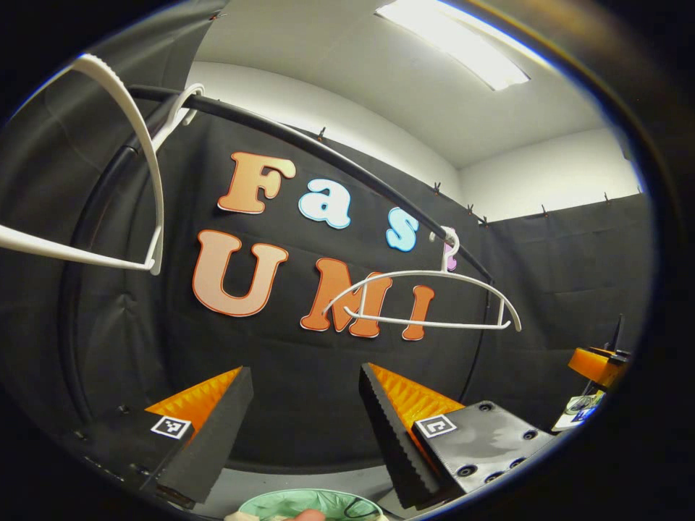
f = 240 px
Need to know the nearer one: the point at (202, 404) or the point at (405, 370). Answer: The point at (202, 404)
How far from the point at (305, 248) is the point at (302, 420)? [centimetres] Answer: 80.6 centimeters
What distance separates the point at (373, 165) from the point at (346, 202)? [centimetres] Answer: 31.3 centimeters
